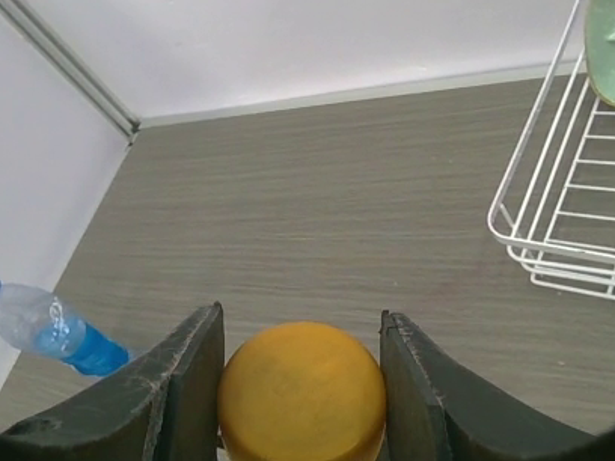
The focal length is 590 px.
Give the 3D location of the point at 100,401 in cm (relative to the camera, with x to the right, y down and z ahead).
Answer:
(-3.1, 2.5, 8.7)

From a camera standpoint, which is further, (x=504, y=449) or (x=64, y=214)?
(x=64, y=214)

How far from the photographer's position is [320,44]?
0.761 m

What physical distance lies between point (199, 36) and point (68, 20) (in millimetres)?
213

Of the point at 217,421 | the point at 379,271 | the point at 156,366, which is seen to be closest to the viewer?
the point at 156,366

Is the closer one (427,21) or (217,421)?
(217,421)

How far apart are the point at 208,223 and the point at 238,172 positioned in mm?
84

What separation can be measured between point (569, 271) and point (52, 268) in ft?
2.367

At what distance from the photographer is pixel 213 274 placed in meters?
0.710

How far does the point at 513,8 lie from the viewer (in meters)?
0.630

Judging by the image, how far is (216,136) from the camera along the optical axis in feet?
2.869

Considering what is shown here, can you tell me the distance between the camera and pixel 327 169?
2.381ft

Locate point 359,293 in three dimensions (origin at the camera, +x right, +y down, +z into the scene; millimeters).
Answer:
(53, 64, 599)

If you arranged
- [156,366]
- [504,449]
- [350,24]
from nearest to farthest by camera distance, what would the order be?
[504,449] < [156,366] < [350,24]

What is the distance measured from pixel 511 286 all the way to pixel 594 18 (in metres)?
0.243

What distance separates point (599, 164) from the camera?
0.545 meters

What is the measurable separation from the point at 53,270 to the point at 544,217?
0.688 m

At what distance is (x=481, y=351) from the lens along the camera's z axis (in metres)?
0.505

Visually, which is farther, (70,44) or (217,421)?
(70,44)

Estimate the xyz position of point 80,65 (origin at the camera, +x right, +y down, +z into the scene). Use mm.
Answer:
(-356, -259, 939)

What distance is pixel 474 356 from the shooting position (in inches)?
19.94

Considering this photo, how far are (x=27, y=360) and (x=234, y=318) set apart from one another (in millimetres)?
325

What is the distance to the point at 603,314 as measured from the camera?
1.560 feet
